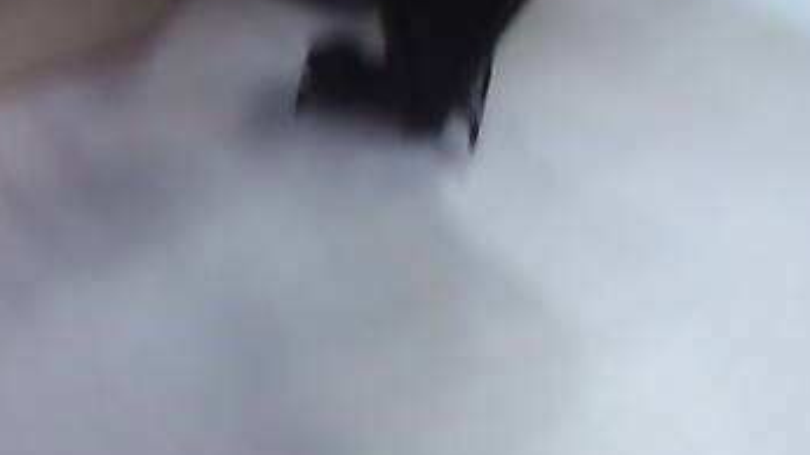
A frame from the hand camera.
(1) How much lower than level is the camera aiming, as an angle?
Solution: 45°
